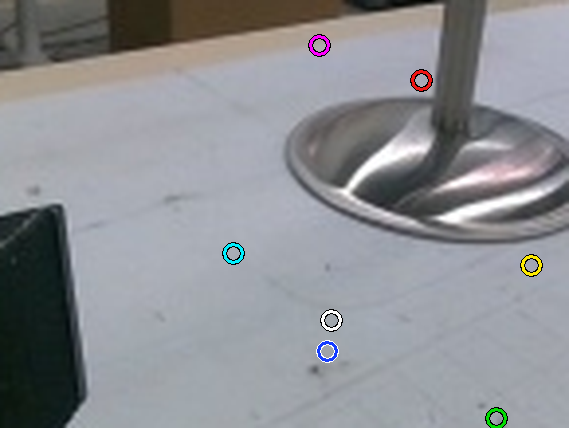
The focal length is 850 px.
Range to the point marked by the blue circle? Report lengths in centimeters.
About 28.1 cm from the camera.

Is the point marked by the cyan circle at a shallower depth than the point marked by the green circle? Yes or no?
no

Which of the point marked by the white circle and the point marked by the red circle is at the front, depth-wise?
The point marked by the white circle is closer to the camera.

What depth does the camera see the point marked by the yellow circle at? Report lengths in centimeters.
Around 33.4 cm.

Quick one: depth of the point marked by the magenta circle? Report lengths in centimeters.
I'd estimate 56.0 cm.

